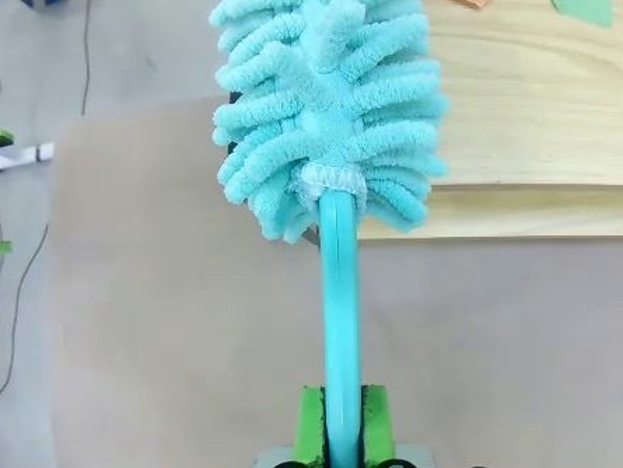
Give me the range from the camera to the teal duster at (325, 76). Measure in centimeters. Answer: Approx. 13.2 centimeters.
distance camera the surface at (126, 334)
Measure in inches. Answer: Approx. 24.4 inches.
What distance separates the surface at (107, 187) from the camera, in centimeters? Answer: Approx. 65.2 centimeters.
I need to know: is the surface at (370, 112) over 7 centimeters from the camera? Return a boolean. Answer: True
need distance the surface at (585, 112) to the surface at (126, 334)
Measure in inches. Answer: Approx. 23.0 inches.
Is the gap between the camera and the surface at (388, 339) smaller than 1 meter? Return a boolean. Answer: True
